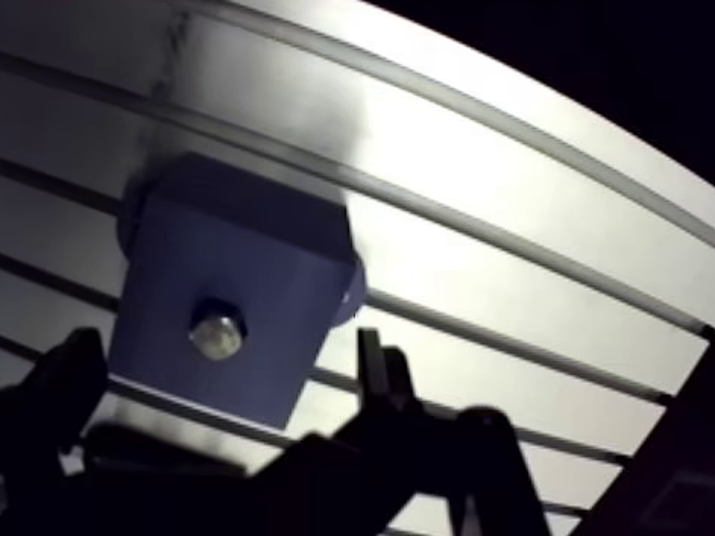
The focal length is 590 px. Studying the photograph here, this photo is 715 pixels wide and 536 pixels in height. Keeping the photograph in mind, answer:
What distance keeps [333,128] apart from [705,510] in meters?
2.162

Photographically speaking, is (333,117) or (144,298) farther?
(333,117)

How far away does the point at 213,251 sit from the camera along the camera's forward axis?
0.191 meters

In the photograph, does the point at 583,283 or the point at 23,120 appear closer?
the point at 23,120

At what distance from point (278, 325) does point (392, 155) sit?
9.5 cm

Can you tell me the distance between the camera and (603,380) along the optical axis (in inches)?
12.32

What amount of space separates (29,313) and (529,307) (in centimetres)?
25.9

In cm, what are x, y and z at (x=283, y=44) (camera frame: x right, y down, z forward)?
(-3.0, -9.4, 23.0)

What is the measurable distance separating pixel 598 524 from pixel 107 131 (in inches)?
76.85

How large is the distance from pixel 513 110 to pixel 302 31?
0.098 m

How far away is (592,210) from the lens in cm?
26.7

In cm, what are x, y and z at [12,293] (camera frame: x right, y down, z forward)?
(-18.0, 1.3, 26.6)

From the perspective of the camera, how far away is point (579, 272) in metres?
0.286

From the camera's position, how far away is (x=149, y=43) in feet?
0.736

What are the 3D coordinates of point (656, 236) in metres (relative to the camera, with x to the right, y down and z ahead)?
(0.156, -0.017, 0.274)

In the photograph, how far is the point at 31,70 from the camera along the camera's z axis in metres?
0.229

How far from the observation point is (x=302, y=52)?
0.232m

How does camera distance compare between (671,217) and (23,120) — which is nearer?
(23,120)

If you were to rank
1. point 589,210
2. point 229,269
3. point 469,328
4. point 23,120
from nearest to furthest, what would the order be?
point 229,269 < point 23,120 < point 589,210 < point 469,328

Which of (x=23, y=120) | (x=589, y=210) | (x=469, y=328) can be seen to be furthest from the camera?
(x=469, y=328)

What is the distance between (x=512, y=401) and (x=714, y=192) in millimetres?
160

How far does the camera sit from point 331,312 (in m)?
0.201

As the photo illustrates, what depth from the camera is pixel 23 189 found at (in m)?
0.245
